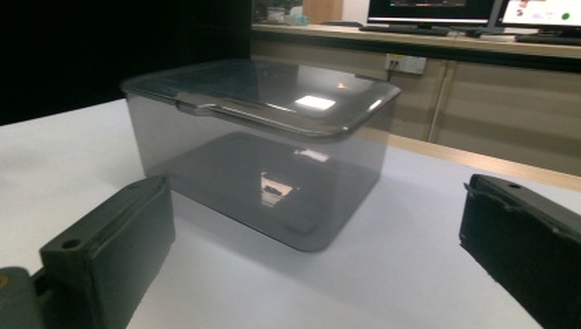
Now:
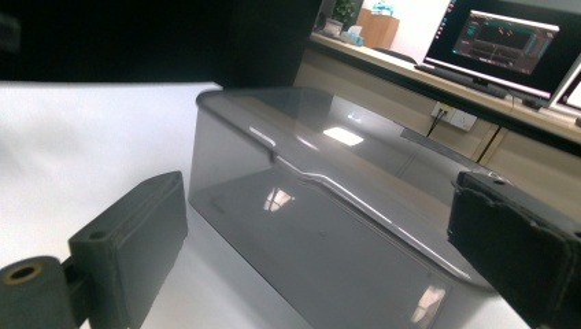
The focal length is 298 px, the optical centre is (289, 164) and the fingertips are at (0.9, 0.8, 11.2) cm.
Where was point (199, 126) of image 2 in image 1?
[129, 108]
